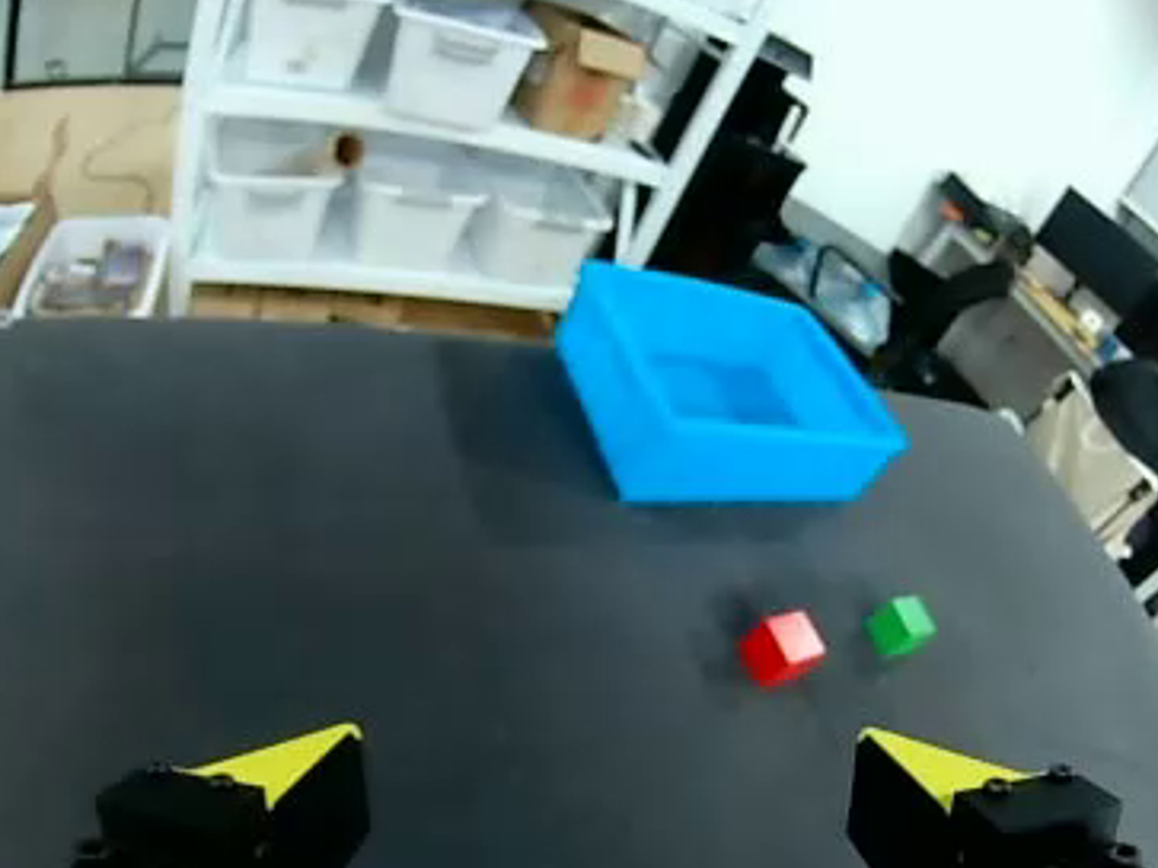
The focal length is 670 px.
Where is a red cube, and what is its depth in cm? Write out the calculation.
Pixel: (779, 643)
Opposite edges: (742, 666), (816, 629)
Size in the image = sqrt((816 - 742)^2 + (666 - 629)^2) = 83 px
Real size ≈ 4.6 cm
Distance from the camera = focal length * real size / size in the image = 670 * 4.6 / 83 = 37.1 cm
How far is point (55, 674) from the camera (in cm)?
19.8
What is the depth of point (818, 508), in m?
0.498
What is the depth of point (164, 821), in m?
0.061
